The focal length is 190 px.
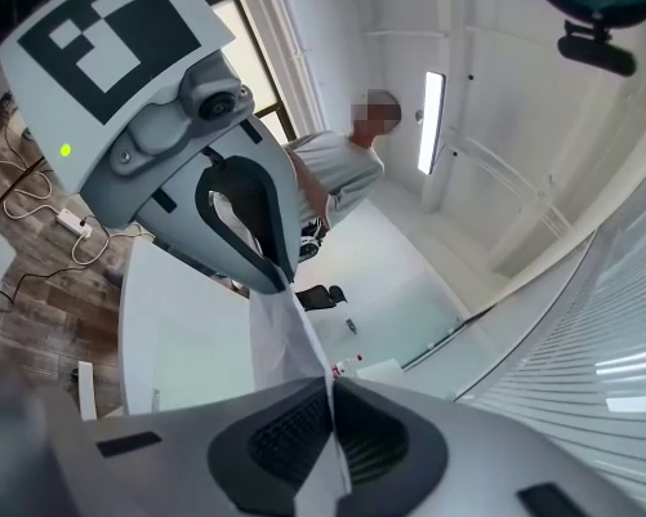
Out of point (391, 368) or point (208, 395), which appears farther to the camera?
point (391, 368)

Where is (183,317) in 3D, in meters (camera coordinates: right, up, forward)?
(-0.255, -0.101, 0.305)

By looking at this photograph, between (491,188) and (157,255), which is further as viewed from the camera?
(491,188)

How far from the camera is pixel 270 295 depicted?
132 millimetres

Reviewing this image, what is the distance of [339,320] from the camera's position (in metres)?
2.078

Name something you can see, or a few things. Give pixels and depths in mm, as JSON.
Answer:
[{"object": "paper", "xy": [281, 337], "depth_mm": 125}]

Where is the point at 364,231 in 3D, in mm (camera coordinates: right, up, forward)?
(560, 376, 2652)

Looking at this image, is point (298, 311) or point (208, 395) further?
point (208, 395)

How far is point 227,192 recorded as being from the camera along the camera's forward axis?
0.435ft

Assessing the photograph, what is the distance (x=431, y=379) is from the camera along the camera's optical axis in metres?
0.697

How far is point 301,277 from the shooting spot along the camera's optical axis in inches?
98.23

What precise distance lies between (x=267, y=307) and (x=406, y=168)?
313.6 centimetres

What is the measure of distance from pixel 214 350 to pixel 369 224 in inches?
102.35

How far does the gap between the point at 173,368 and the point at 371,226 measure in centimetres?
268.1

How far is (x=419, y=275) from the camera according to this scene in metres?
2.136

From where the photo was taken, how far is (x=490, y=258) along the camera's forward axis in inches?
74.50

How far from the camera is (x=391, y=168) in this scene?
2.990 metres

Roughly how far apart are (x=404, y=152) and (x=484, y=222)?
141.7 centimetres
